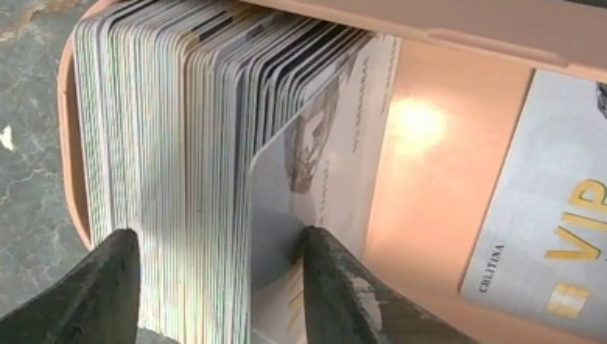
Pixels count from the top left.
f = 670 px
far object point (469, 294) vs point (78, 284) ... Point (469, 294)
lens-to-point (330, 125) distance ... 14.2 centimetres
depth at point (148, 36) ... 12.9 centimetres
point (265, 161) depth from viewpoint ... 11.9 centimetres
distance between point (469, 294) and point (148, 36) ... 12.5 centimetres
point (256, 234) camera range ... 12.6 centimetres
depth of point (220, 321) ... 16.1 centimetres
